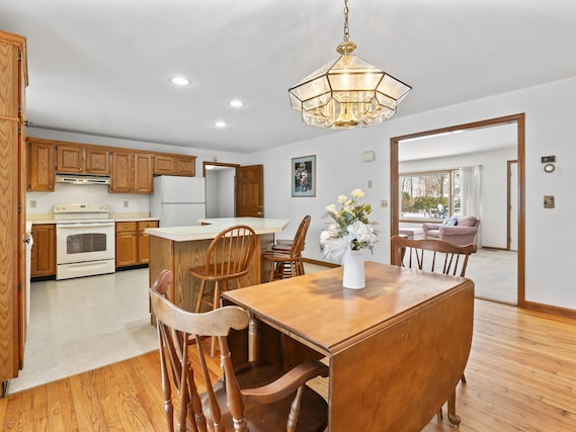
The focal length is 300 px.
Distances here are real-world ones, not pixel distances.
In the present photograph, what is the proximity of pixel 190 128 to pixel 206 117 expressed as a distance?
737 mm

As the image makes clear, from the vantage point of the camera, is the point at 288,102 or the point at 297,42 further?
the point at 288,102

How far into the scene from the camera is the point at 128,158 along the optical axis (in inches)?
209

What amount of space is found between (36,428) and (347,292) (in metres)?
1.73

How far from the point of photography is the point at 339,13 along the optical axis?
73.7 inches

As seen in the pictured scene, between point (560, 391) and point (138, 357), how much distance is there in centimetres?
284

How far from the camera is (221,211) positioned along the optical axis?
8364 mm

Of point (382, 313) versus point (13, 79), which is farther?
point (13, 79)

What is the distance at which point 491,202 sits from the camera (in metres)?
7.27

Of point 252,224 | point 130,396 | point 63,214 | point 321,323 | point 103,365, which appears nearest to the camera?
point 321,323

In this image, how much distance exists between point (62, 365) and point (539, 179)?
14.9ft

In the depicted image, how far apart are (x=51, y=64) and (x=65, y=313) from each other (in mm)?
2408

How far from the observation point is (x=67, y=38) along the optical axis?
7.33 ft

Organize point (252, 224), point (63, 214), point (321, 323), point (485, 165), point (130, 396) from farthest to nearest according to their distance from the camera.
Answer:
point (485, 165) → point (63, 214) → point (252, 224) → point (130, 396) → point (321, 323)

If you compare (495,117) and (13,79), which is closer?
(13,79)

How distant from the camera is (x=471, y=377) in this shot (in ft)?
6.32

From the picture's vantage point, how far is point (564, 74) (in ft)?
8.93

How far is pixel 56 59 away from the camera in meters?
2.54

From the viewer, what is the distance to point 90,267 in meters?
4.72

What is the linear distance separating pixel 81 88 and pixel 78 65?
631 millimetres

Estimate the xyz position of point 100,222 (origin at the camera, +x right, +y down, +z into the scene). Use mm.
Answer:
(-2942, 96, 4788)

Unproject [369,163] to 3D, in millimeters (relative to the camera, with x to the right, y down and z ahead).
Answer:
(1258, -804, 4492)

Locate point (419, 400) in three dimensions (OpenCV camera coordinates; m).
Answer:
(0.54, 0.76, 1.21)
